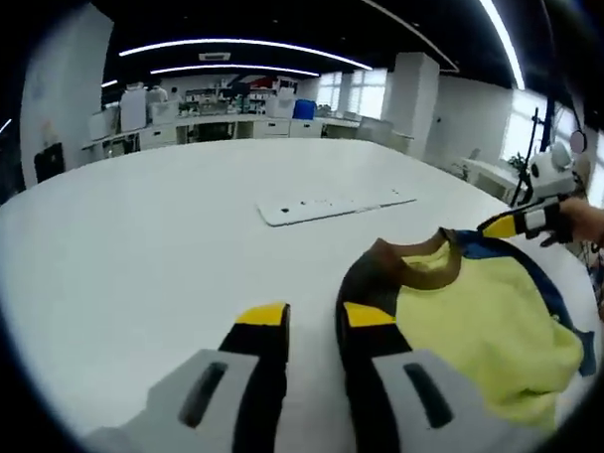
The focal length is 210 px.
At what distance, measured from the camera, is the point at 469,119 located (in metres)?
2.845

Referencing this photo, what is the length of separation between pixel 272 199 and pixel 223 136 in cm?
287.2

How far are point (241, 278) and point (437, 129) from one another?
16.646 feet

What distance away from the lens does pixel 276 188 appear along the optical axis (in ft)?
1.145

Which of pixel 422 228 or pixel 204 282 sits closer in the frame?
pixel 204 282

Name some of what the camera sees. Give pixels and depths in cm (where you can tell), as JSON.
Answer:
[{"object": "blue bin", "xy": [303, 109], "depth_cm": 216.0}, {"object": "flat white template board", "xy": [334, 207], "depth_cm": 30.3}, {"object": "white table", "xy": [135, 241], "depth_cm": 19.0}, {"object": "yellow garment", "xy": [482, 326]}, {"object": "brown collar", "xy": [422, 261], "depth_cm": 19.4}]

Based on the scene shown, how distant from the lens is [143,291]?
0.139 m

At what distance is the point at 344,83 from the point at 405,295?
6678 mm

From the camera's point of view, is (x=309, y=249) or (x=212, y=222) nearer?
(x=309, y=249)

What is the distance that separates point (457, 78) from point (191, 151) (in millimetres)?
5180

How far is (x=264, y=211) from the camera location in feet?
0.908

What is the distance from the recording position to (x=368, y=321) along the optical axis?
9.5cm

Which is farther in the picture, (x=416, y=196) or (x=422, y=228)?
(x=416, y=196)

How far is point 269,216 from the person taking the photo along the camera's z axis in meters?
0.265

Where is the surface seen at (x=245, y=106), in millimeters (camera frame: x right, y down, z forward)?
(-1494, -3074, 4667)

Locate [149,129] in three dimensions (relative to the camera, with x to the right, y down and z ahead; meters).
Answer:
(-1.419, -0.861, 1.393)

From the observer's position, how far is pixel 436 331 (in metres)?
0.128

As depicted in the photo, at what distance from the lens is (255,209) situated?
0.281 meters
